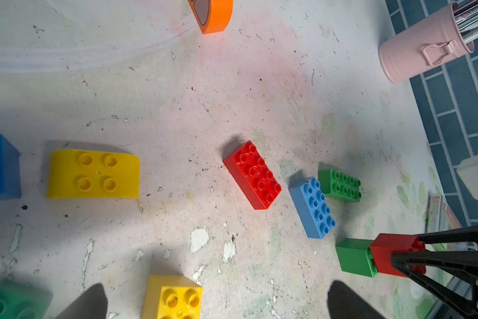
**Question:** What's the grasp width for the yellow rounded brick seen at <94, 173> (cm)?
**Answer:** 3.1 cm.

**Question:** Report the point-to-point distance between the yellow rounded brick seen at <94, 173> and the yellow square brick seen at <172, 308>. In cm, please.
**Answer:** 10.2 cm.

